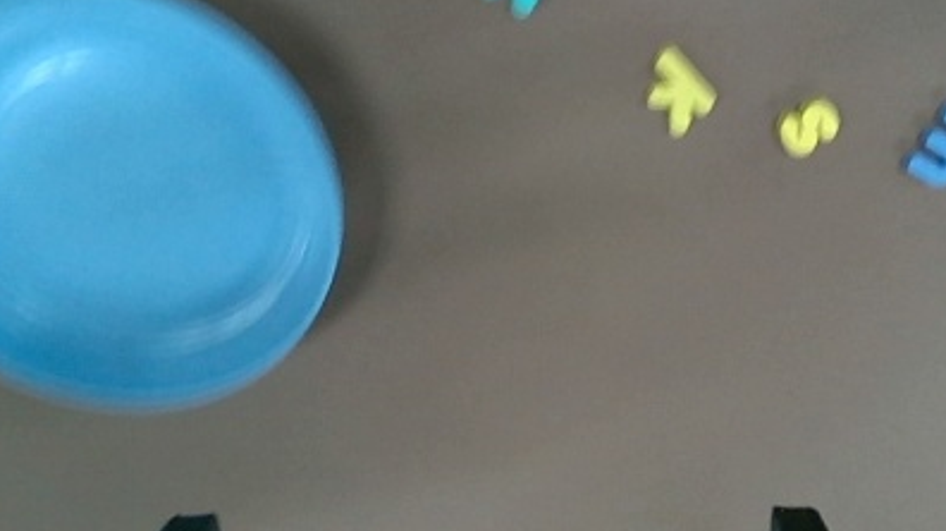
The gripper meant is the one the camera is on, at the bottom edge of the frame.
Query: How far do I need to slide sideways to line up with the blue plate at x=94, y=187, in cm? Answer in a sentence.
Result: The sideways correction needed to align the end effector with the blue plate at x=94, y=187 is 19.3 cm left.
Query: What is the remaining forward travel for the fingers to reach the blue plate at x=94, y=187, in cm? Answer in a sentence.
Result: Only counting the approach direction, the blue plate at x=94, y=187 is forward of the fingertip plane by 24.2 cm.
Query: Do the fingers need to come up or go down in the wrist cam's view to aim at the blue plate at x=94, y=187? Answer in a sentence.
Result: For pointing at the blue plate at x=94, y=187, the required shift in the wrist image is up.
